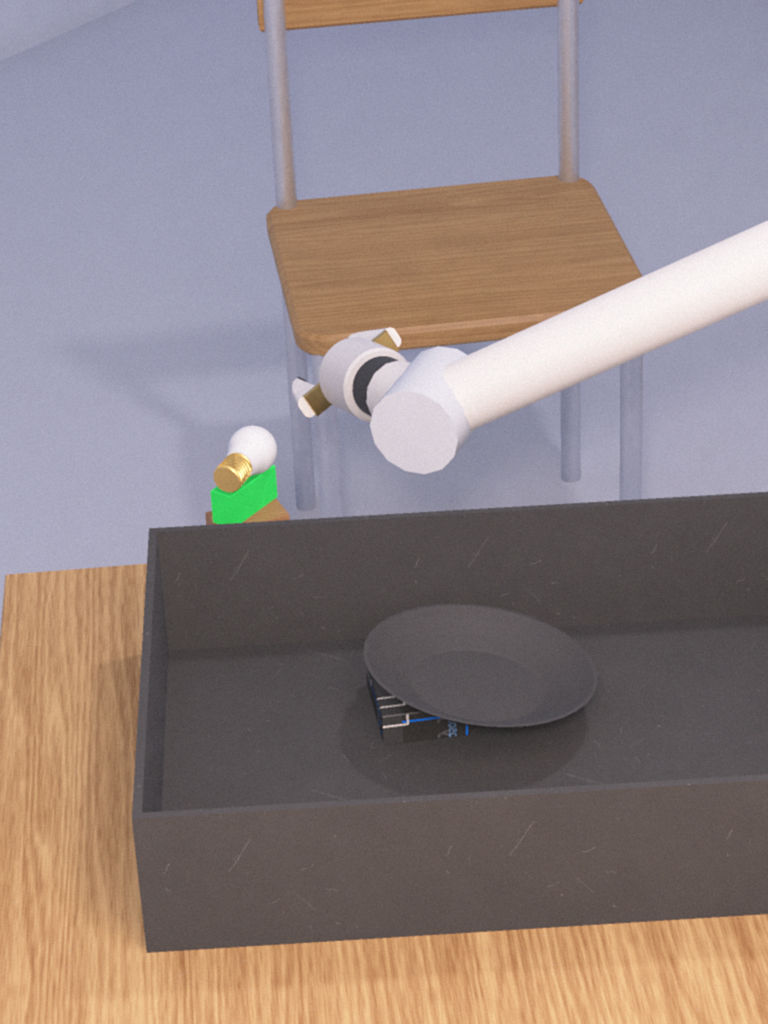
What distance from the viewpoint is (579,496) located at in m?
3.71

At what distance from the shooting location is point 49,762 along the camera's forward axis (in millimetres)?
2108

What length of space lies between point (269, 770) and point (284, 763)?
0.01 meters

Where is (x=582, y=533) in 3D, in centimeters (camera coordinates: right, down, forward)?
(16.6, 1.8, 219.9)

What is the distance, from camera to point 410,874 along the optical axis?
1.88 m

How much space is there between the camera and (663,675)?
2174 millimetres

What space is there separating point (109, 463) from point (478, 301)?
2.757 ft

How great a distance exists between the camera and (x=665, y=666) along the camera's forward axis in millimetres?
2185

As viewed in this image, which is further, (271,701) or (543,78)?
(543,78)

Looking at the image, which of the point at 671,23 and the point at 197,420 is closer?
the point at 197,420

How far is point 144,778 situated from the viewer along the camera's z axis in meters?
1.89

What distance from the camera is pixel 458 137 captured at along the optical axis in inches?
191.42

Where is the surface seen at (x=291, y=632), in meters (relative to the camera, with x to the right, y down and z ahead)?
(-0.078, 0.102, 2.234)

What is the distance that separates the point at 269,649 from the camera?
223.2 cm

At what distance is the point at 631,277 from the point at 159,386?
103.6 centimetres

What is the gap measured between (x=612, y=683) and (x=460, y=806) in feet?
1.16

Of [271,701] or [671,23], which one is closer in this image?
[271,701]
